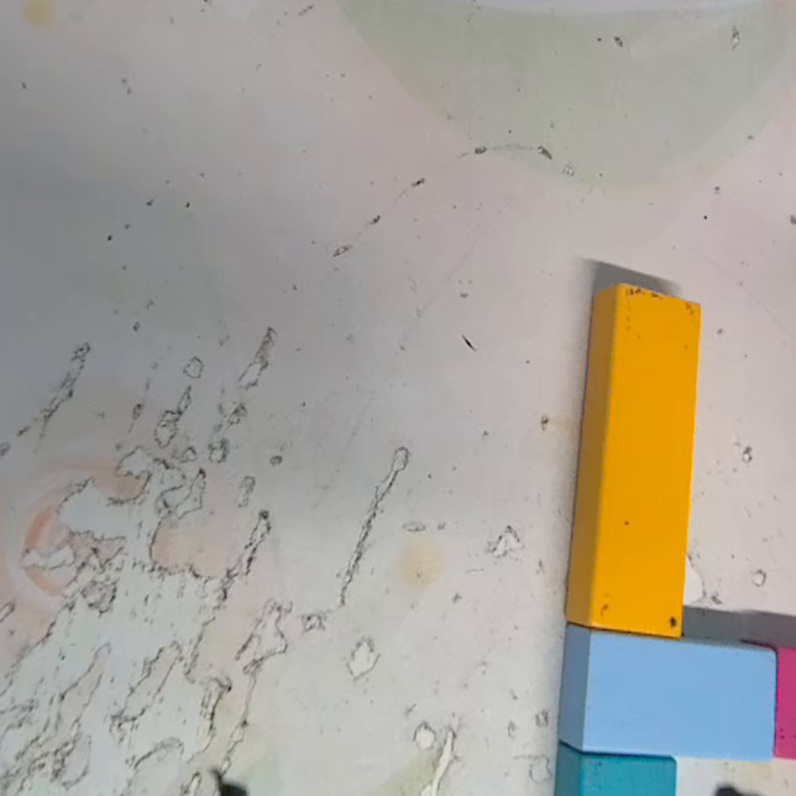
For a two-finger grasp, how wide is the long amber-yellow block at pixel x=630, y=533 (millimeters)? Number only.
32
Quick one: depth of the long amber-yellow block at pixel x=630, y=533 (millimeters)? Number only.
226
